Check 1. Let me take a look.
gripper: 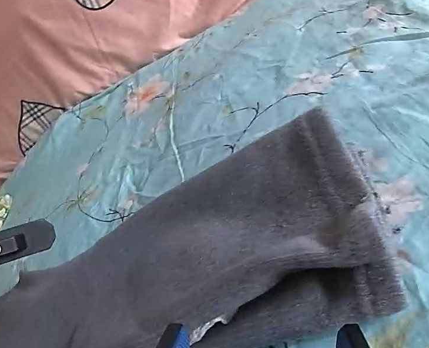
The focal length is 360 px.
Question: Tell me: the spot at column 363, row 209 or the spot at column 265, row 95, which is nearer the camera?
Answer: Looks like the spot at column 363, row 209.

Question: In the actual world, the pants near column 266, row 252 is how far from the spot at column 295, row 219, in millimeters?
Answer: Best guess: 22 mm.

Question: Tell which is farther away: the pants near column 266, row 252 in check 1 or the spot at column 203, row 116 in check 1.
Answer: the spot at column 203, row 116 in check 1

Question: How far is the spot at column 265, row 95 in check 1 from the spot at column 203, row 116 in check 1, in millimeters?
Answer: That's roughly 90 mm.

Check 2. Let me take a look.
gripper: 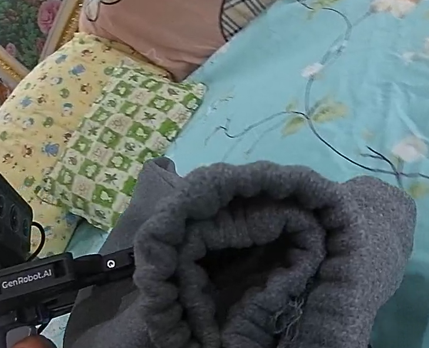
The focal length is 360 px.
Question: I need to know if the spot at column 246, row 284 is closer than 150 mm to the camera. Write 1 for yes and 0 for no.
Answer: 1

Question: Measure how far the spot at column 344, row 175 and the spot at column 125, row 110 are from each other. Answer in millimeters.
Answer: ~559 mm

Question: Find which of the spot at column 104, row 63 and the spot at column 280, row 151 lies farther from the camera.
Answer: The spot at column 104, row 63 is deeper.

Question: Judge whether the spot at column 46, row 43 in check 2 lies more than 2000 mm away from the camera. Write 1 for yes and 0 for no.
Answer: 0

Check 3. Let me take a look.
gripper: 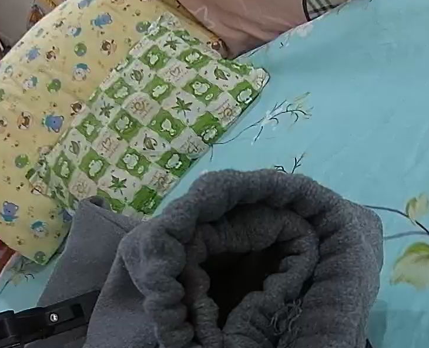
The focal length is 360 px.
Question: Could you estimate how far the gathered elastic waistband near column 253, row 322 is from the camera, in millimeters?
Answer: Roughly 94 mm.

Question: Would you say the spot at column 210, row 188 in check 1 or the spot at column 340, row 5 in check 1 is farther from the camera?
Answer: That would be the spot at column 340, row 5 in check 1.

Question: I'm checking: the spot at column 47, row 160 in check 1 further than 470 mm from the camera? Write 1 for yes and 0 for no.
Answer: 1

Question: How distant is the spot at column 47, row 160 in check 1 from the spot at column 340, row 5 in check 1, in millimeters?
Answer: ~645 mm

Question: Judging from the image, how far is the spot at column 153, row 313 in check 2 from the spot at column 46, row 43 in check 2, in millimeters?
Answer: 1525 mm or so.

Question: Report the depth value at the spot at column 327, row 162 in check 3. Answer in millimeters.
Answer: Roughly 301 mm from the viewpoint.

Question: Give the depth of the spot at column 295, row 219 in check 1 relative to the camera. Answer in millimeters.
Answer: 167 mm from the camera.

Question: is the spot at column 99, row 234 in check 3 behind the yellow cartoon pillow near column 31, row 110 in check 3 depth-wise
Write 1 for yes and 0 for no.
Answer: 0

